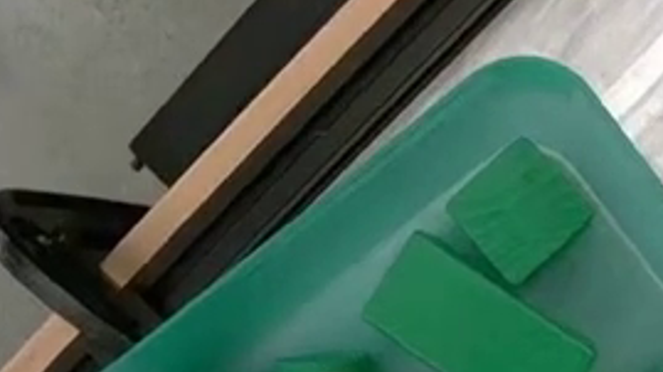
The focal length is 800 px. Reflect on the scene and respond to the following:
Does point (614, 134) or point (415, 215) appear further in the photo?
point (415, 215)

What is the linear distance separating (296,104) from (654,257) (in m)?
0.116

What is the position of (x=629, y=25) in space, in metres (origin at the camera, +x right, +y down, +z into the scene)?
(0.090, -0.048, 0.239)

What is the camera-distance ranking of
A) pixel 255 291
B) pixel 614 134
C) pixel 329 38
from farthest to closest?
pixel 329 38, pixel 255 291, pixel 614 134

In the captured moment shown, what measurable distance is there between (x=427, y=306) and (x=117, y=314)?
3.93 inches

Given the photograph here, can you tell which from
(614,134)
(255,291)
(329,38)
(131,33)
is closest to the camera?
(614,134)

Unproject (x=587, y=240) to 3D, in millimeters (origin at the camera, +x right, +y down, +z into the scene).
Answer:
(77, 16, 234)

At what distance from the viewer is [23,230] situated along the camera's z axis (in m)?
0.260

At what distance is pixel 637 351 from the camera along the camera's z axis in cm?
22.8

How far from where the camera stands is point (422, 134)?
0.198m

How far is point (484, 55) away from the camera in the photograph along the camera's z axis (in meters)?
0.251

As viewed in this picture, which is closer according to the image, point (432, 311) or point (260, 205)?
point (432, 311)

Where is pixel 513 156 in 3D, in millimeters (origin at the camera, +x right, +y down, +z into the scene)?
(50, -8, 217)

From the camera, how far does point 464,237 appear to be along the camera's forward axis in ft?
0.781

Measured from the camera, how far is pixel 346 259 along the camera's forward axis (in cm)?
24.7

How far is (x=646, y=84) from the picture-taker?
23.6cm

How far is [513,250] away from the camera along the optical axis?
21.7 cm

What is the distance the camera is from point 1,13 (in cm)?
135.1

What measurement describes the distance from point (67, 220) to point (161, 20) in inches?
40.23

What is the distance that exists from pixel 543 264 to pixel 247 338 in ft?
0.317

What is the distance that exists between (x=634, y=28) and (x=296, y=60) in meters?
0.103

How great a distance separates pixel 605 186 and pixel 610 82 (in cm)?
3.5
